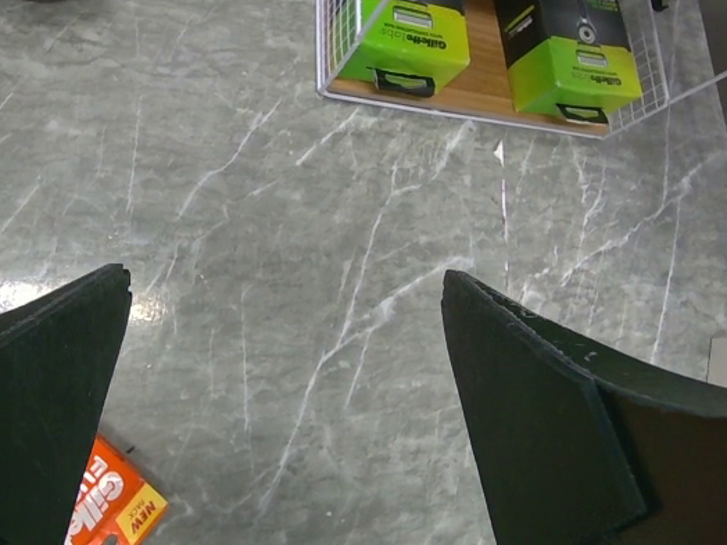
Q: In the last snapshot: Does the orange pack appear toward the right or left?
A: left
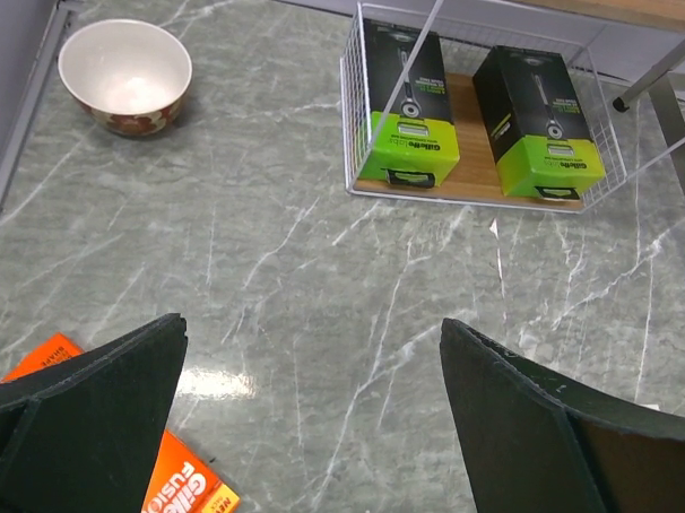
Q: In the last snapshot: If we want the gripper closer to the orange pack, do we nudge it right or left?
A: left
